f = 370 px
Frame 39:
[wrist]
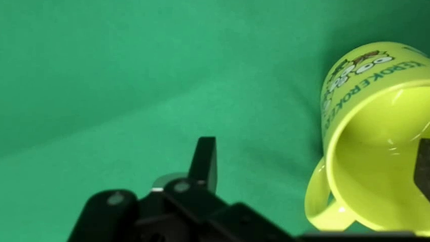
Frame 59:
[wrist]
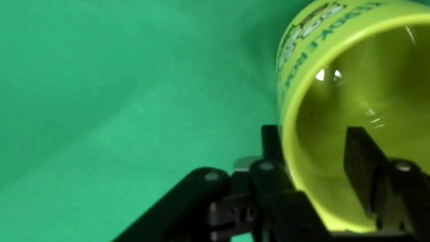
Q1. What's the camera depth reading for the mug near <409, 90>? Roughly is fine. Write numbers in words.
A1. nineteen centimetres

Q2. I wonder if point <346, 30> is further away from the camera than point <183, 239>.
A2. yep

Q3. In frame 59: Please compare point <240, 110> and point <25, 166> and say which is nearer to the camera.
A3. point <240, 110>

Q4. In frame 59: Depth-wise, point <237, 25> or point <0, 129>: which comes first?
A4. point <237, 25>

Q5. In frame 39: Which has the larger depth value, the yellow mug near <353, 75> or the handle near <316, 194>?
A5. the handle

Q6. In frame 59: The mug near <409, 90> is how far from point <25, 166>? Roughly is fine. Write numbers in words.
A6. twenty-five centimetres

